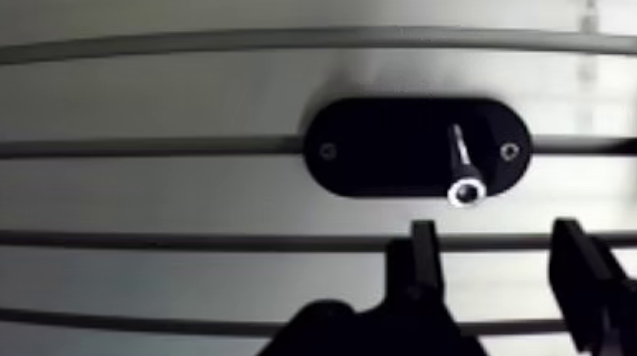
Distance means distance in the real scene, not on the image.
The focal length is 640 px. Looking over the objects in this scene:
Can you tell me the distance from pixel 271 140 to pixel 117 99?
3.09 inches

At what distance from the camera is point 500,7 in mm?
269

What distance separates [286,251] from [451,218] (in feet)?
0.272

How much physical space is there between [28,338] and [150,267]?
0.339ft

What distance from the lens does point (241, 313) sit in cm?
32.6

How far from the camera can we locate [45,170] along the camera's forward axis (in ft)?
1.021

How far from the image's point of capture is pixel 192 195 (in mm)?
309

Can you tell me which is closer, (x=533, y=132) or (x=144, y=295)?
(x=533, y=132)

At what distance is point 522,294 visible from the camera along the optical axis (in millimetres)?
311

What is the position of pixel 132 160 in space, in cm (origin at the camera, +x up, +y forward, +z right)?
(0.9, 30.5, -9.2)

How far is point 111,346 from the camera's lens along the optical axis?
1.118 feet

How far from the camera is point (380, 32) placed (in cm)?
28.3

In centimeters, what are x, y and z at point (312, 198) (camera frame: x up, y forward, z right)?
(-1.0, 30.4, -0.3)

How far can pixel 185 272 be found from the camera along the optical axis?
1.057ft

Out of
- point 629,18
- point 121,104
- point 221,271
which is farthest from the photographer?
point 221,271

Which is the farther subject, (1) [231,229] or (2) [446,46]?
(1) [231,229]

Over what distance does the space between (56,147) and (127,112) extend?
0.049 metres
